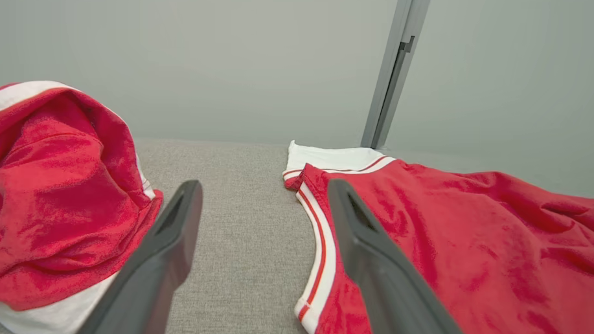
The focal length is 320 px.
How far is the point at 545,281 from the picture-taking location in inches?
9.26

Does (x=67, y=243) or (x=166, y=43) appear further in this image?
(x=166, y=43)

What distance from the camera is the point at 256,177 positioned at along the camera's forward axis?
360mm

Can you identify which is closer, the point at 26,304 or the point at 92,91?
the point at 26,304

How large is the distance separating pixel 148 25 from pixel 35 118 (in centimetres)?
48.0

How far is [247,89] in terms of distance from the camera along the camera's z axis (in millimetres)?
687

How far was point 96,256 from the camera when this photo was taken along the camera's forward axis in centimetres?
18.9

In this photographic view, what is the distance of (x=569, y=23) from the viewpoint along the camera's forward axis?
2.338 ft

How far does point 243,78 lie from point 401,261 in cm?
65.1

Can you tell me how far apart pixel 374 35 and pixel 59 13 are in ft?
2.029

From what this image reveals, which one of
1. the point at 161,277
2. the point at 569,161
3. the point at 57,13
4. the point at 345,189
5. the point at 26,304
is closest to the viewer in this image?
the point at 161,277

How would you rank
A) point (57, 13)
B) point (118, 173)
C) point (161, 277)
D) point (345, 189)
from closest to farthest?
point (161, 277) < point (345, 189) < point (118, 173) < point (57, 13)

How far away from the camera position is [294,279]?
0.237 meters

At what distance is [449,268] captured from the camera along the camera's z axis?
243mm

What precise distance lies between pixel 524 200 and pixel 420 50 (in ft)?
1.554

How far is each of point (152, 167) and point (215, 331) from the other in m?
0.222

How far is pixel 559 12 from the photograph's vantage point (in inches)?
27.45

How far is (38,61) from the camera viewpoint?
588 millimetres

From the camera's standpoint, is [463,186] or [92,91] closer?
[463,186]

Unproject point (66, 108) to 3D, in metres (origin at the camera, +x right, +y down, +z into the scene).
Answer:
(-0.161, -0.041, 0.209)

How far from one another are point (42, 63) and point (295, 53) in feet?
1.682

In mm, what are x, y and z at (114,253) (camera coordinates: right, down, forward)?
(-120, 57, 200)

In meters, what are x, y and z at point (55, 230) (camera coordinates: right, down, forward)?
(-0.143, 0.038, 0.177)
